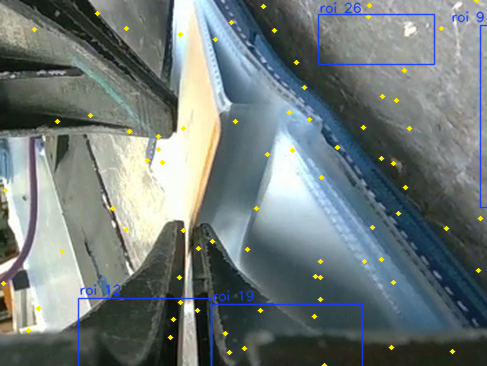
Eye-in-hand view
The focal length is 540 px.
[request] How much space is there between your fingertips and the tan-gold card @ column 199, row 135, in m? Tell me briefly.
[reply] Close to 0.027 meters.
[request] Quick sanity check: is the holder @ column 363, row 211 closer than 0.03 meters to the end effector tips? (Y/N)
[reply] N
